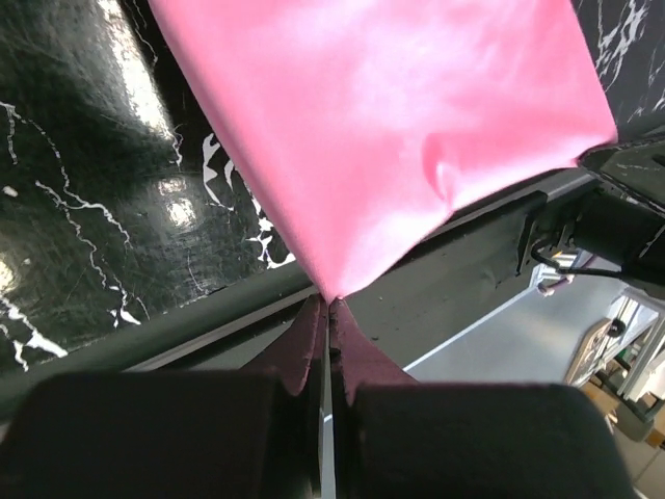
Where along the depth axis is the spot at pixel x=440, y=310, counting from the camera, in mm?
366 mm
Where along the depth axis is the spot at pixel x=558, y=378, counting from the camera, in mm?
734 mm
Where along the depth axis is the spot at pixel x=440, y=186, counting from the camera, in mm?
203 mm
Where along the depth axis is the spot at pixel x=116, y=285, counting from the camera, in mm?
189 mm
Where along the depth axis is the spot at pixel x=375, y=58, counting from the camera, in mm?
188 mm
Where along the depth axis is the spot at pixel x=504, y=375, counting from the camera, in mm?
556 mm
